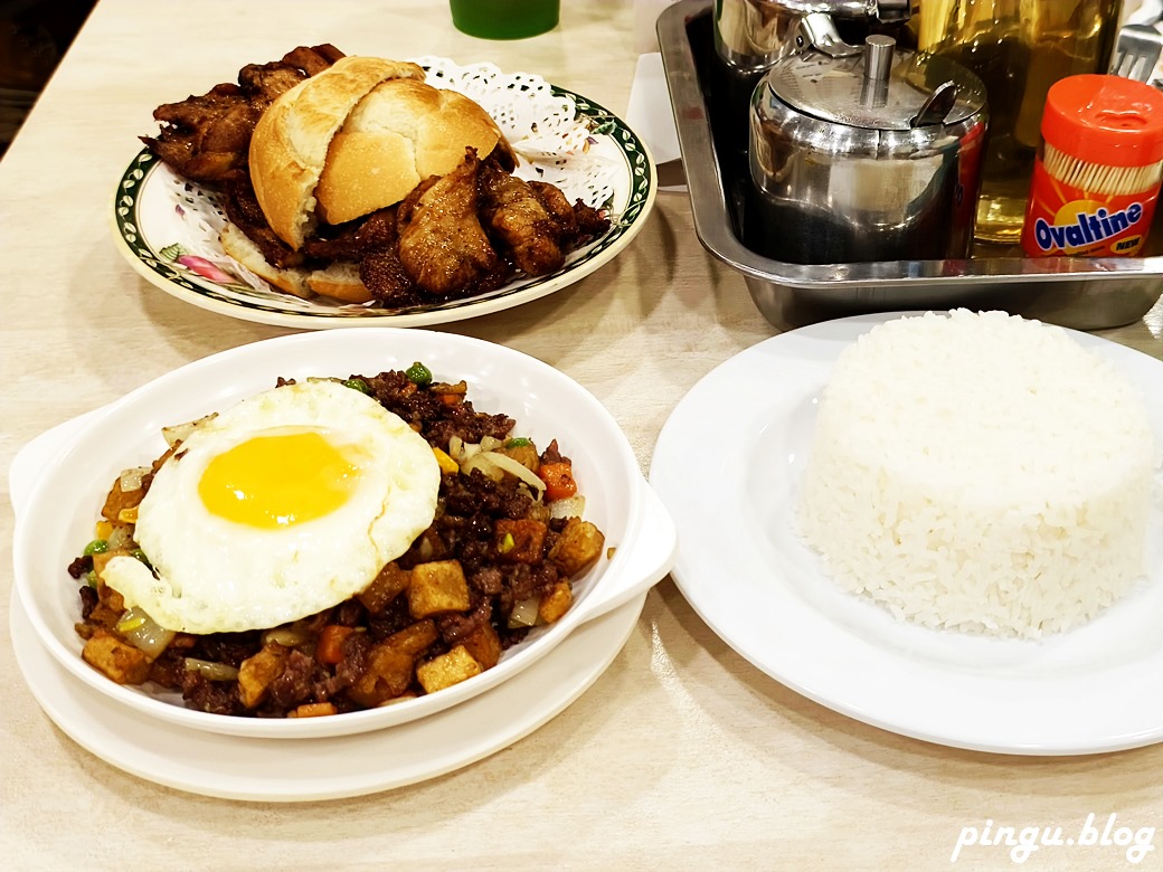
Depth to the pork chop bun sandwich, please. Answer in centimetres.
~64.9 cm
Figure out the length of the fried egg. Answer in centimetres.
~10.5 cm
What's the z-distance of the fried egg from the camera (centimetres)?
~48.4 cm
